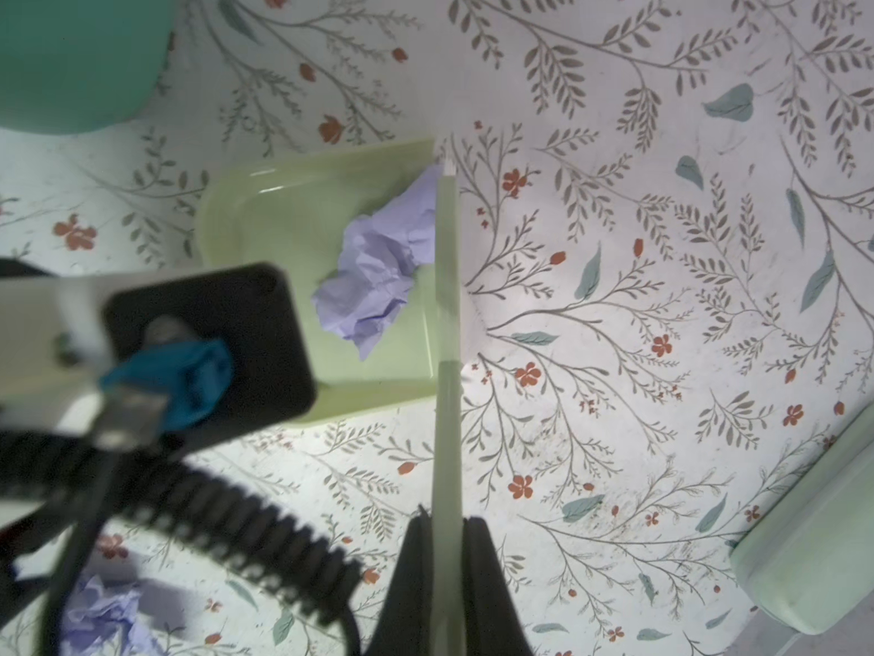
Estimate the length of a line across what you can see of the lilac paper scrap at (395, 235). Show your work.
True size ~ 9.2 cm
Opposite edges: (330, 332), (441, 168)
Size in the image = sqrt((441 - 330)**2 + (332 - 168)**2) = 198 px
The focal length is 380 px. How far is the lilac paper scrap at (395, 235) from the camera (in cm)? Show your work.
Distance from the camera = focal length * true size / size in the image = 380 * 9.2 / 198 = 17.7 cm
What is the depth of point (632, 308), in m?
0.233
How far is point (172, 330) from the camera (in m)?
0.074
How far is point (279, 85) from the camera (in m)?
0.177
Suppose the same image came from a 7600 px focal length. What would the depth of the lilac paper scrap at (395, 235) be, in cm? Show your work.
Distance from the camera = focal length * true size / size in the image = 7600 * 9.2 / 198 = 353.1 cm
